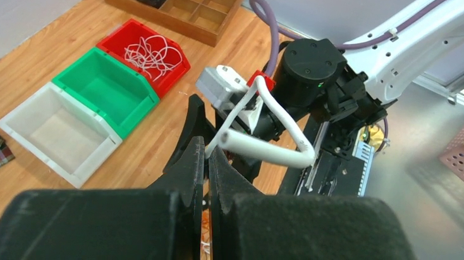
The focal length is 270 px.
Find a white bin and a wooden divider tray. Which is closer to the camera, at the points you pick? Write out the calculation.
White bin: pixel (52, 124), depth ≈ 57.3 cm
Wooden divider tray: pixel (196, 12), depth ≈ 75.9 cm
Comparison: 57.3 < 75.9
Answer: white bin
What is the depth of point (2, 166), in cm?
51.9
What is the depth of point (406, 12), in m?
0.33
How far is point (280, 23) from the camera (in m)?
0.90
